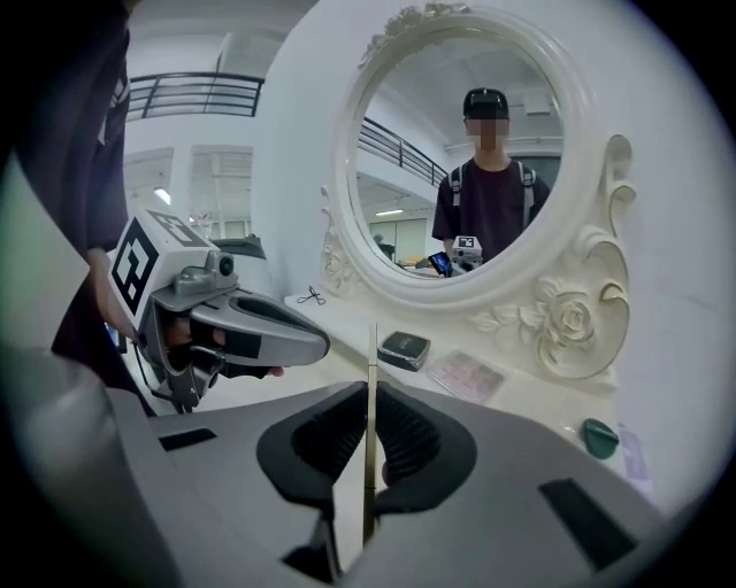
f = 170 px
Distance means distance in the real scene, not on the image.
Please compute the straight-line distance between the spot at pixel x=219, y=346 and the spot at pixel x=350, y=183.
Straight line: 18.5 in.
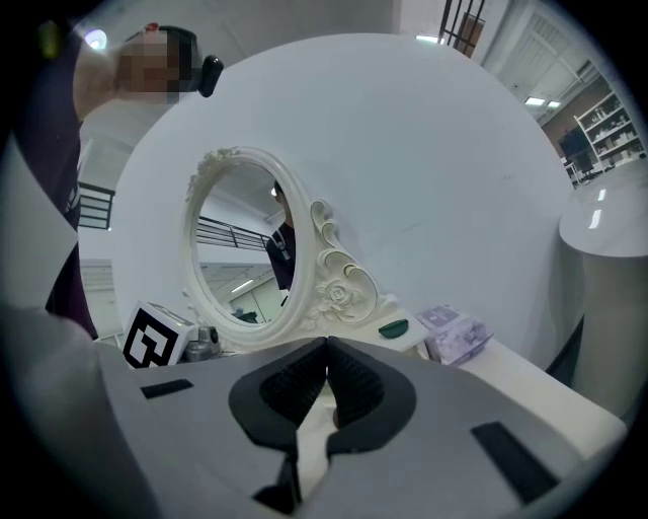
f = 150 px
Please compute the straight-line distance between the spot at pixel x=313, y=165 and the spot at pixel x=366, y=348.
Straight line: 17.7 in.
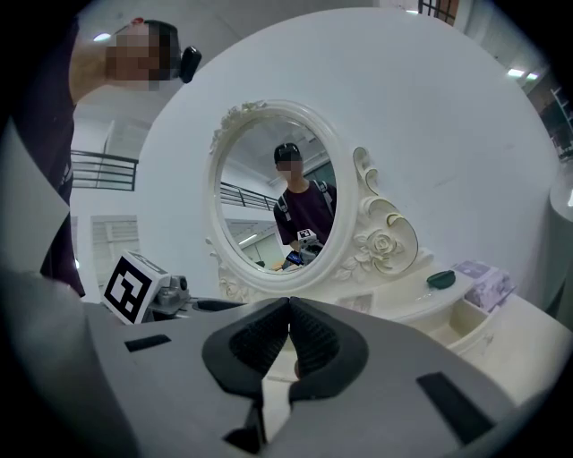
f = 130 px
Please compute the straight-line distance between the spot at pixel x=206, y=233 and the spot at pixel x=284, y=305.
Straight line: 21.0 in.
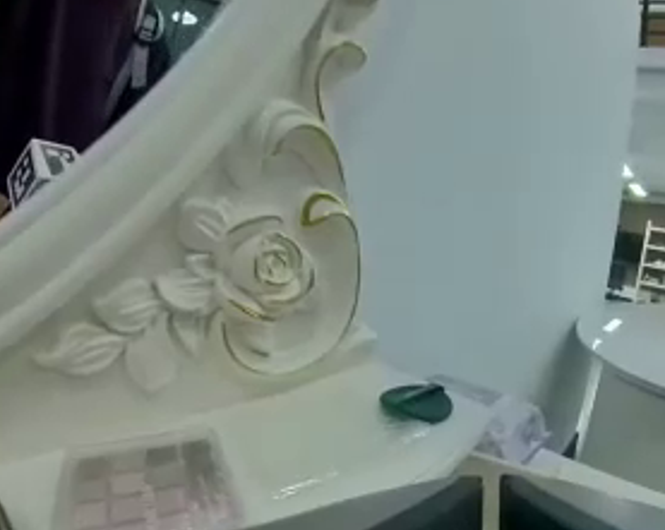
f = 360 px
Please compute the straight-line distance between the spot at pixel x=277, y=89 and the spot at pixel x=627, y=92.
Straight line: 58.7 in.
